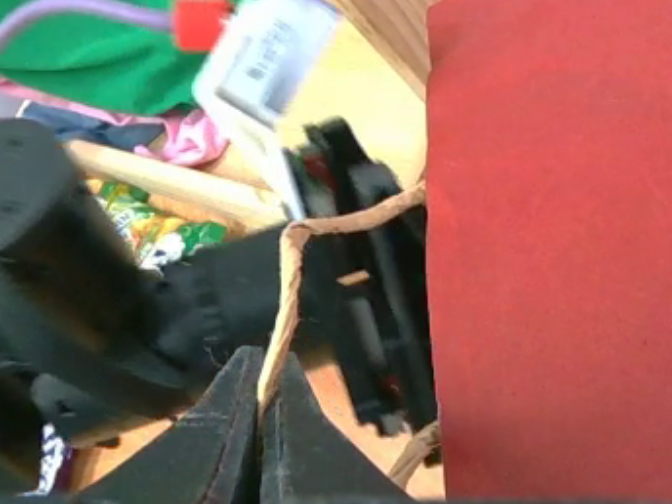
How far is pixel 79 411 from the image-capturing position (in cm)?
25.7

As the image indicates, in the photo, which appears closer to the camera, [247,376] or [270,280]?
[247,376]

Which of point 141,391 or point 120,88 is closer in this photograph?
point 141,391

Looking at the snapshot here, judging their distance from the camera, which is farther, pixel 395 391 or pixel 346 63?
pixel 346 63

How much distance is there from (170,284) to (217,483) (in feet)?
0.62

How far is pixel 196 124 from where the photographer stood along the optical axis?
0.63 meters

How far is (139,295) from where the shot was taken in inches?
9.68

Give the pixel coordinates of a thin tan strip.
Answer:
[290, 274]

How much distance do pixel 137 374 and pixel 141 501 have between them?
6.97 inches

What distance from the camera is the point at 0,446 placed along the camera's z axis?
0.832 feet

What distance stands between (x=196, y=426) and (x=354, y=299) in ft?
0.45

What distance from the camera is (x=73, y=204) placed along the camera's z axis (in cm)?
21.0

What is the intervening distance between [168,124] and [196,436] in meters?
0.58

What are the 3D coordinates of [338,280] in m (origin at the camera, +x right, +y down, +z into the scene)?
(0.001, 0.009, 0.233)

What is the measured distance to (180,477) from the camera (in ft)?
0.27

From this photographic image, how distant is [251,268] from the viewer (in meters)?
0.26

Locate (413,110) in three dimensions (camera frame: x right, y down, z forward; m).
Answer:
(0.051, -0.094, 0.513)

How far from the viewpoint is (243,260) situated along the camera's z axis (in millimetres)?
263
